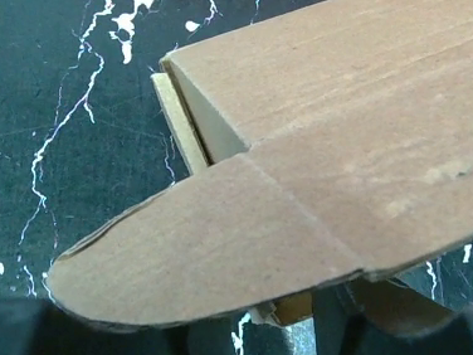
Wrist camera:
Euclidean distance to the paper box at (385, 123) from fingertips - 65 mm
